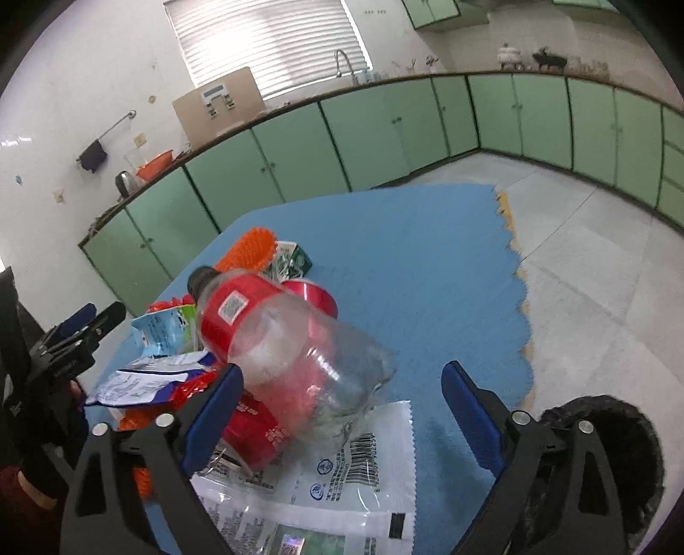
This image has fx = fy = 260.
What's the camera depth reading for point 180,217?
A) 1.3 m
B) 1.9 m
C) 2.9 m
A
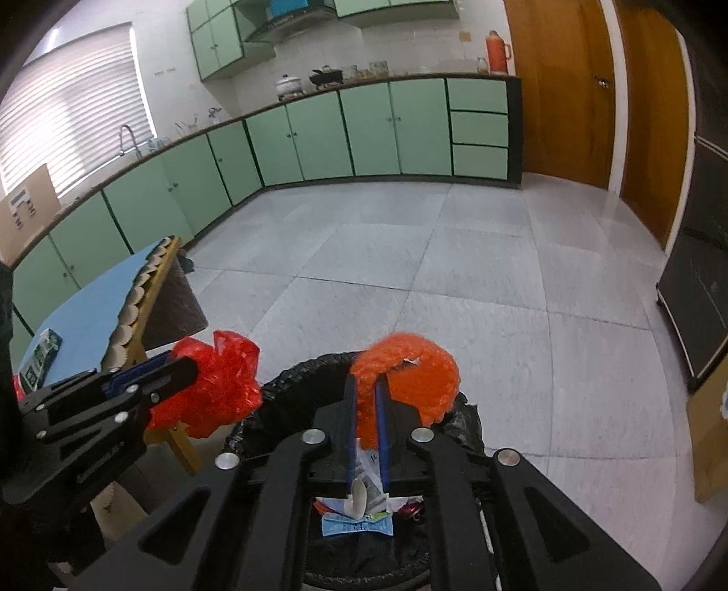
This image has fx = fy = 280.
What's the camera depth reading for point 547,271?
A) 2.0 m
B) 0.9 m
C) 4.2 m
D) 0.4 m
B
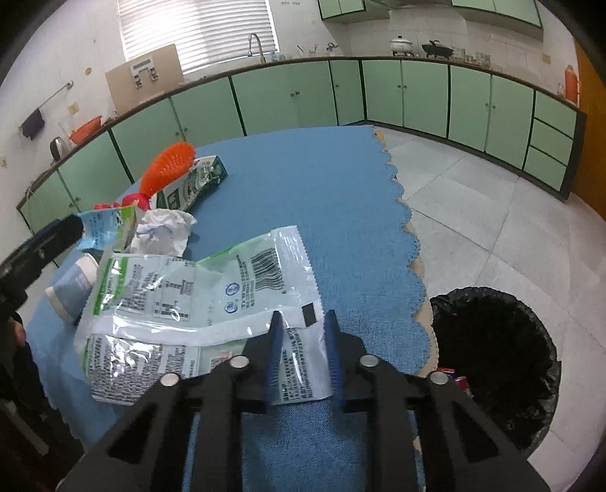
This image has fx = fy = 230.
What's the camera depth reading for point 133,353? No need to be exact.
0.1 m
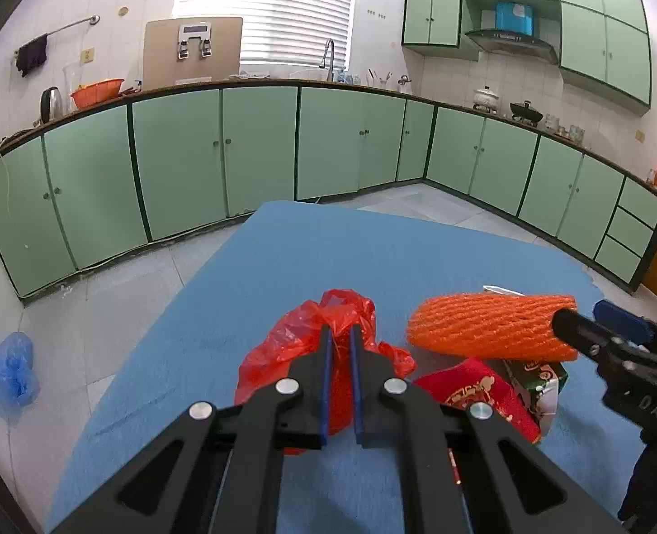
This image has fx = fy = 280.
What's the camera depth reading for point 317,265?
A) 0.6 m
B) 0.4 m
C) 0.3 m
C
